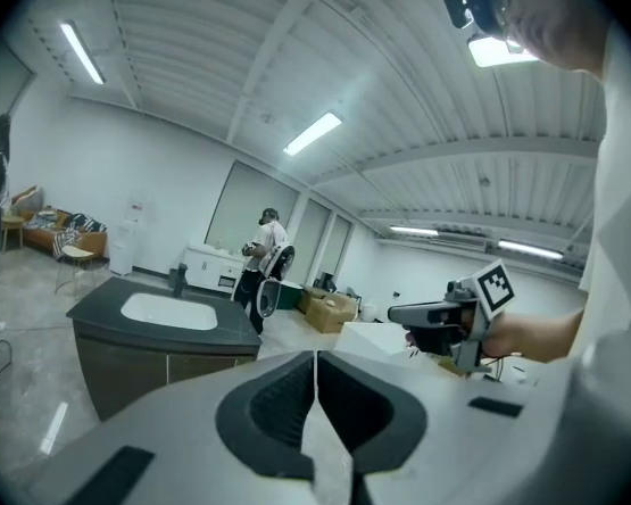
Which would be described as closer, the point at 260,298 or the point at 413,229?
the point at 260,298

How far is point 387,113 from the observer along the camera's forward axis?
4.824ft

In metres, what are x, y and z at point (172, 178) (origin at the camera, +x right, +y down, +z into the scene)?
(-2.453, -1.329, 2.344)

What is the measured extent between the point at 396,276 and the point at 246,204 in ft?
14.230

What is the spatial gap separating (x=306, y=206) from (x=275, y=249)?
2361mm

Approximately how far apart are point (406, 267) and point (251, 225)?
4163 millimetres

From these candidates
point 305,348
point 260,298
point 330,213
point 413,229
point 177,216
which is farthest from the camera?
point 330,213

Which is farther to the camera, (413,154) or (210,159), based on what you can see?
(210,159)

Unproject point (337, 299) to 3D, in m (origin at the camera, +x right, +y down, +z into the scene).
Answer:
(0.430, 0.934, 3.291)

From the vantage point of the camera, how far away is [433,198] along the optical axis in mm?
2588

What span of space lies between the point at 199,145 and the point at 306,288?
3510 mm

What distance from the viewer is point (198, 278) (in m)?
2.413

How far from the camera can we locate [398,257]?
15.739 feet

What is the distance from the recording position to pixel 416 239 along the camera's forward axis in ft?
14.212

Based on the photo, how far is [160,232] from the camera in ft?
7.753

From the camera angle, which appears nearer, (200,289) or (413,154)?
(413,154)

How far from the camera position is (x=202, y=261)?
95.25 inches

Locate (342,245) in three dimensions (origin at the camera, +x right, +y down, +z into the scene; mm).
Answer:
(753, -207, 4698)

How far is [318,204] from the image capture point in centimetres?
405.7

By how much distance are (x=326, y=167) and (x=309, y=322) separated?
2.902m

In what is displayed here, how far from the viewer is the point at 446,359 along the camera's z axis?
8.630ft

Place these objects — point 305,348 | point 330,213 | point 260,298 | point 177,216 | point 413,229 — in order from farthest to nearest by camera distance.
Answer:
point 330,213 → point 413,229 → point 177,216 → point 305,348 → point 260,298

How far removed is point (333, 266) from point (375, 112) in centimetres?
367.1
